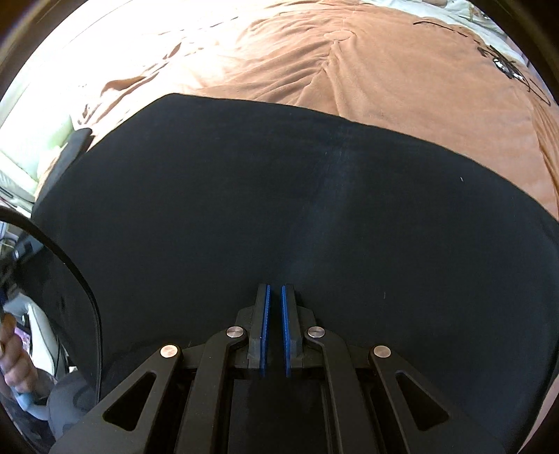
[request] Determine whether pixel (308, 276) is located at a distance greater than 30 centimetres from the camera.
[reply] No
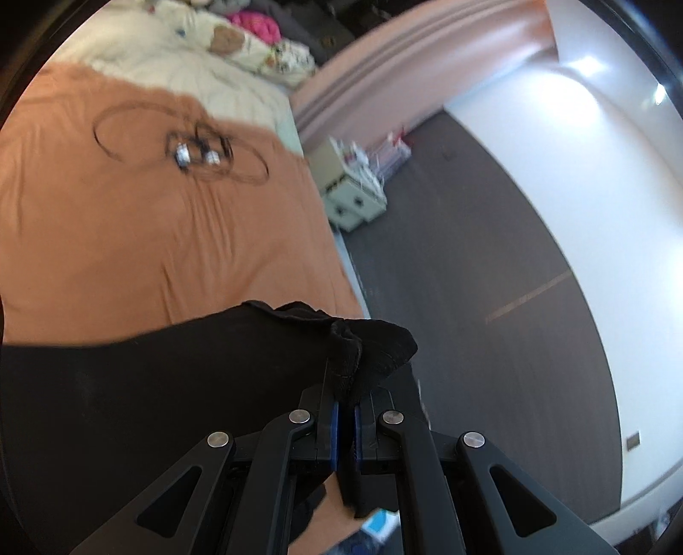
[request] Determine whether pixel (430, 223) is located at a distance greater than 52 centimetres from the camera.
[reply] Yes
